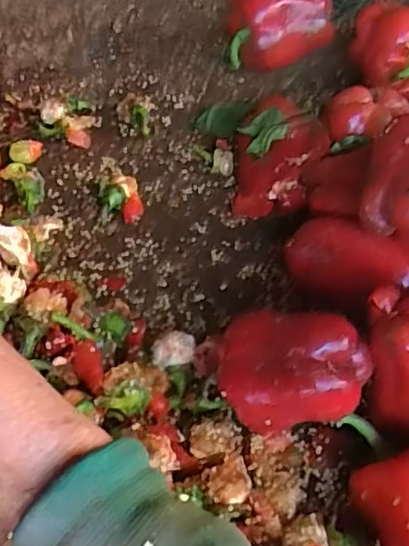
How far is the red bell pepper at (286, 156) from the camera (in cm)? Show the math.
Endpoints: (280, 96), (280, 211)
Actual size ≈ 10.7 cm
Apparent size = 211 - 96 = 115 px
Focal length ≈ 600 px
Depth = focal length · actual size / apparent size = 600 · 10.7 / 115 = 55.8 cm
